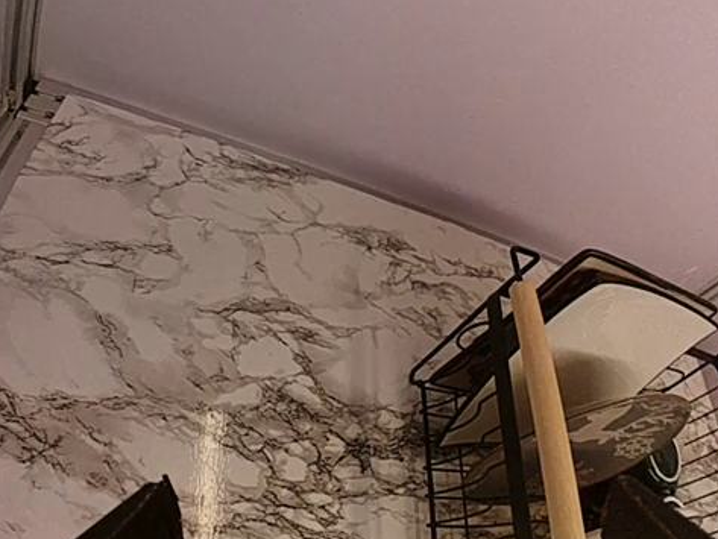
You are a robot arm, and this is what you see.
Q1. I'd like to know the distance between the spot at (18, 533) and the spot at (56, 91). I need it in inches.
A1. Estimated: 17.5 inches.

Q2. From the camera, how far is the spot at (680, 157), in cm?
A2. Depth: 60.3 centimetres.

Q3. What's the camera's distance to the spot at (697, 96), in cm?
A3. 51.9 centimetres.

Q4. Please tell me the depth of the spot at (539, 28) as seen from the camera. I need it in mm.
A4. Looks like 462 millimetres.

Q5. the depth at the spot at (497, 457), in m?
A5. 0.391 metres, roughly.

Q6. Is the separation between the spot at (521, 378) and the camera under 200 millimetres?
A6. No.

